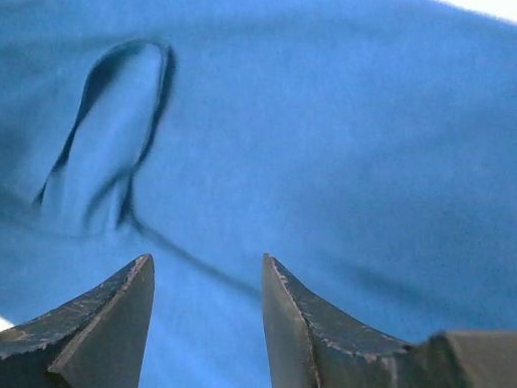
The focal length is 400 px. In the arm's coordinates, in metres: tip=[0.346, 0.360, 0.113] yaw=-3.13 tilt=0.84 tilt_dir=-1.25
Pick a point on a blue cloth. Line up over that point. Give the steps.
Blue cloth: pixel (335, 126)
Spot straight below the gripper: (262, 234)
Gap right in the picture ≈ 0.041 m
Gap up in the picture ≈ 0.063 m
Picture right, in the arm's axes = (cos(yaw), sin(yaw)) = (cos(-3.13), sin(-3.13)) = (-1.000, -0.012)
Picture up, in the arm's axes = (-sin(yaw), cos(yaw)) = (0.012, -1.000)
Move = gap right · picture right + gap up · picture up = 0.041 · (-1.000, -0.012) + 0.063 · (0.012, -1.000) = (-0.040, -0.063) m
New position = tip + move = (0.346, 0.360) + (-0.040, -0.063) = (0.306, 0.297) m
Distance to move = √((-0.040)² + (-0.063)²) = 0.075 m
Lined up already (within 0.02 m)? 0.075 ≥ 0.02, so no
